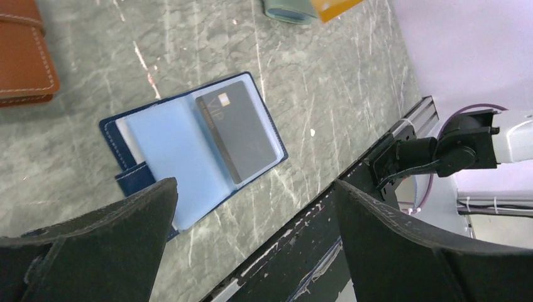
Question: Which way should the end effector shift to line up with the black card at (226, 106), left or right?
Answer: Left

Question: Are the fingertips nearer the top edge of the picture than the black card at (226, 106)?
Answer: No

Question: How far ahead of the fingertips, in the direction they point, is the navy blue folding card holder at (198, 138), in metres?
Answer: 0.074 m

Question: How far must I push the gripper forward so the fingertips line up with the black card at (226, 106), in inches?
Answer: 4.3 in

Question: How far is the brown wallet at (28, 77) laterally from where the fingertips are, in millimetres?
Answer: Left: 129 mm

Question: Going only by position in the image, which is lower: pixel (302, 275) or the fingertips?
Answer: Pixel (302, 275)

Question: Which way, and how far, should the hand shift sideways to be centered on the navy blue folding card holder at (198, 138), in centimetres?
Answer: Left: 5.1 cm

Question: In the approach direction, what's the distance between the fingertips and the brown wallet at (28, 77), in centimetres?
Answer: 4.8 cm

